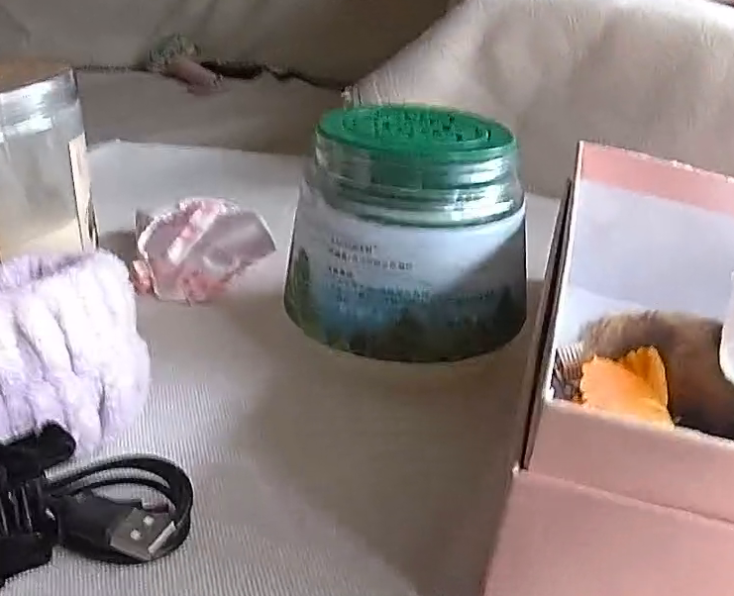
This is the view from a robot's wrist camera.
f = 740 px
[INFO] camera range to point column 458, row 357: 23.4 centimeters.
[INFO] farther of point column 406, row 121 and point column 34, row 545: Point column 406, row 121.
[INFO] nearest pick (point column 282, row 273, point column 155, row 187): Point column 282, row 273.
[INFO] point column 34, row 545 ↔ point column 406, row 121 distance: 17.6 centimeters.
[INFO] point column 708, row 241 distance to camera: 29.4 centimeters.
